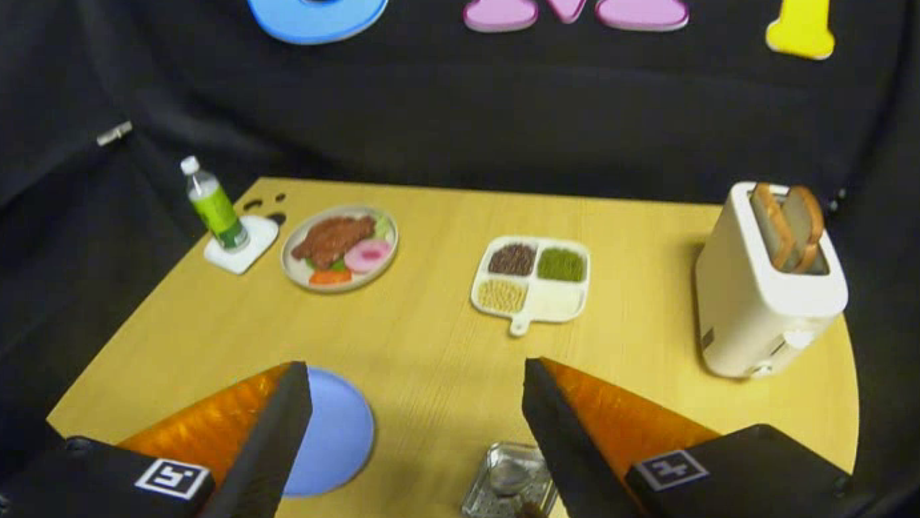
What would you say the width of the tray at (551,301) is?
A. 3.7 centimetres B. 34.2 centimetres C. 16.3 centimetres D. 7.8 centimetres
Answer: C. 16.3 centimetres
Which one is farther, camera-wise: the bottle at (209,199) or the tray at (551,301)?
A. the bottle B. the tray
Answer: A. the bottle
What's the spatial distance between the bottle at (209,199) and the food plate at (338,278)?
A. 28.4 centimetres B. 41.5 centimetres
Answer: A. 28.4 centimetres
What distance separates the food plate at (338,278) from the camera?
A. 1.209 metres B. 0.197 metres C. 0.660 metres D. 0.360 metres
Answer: C. 0.660 metres
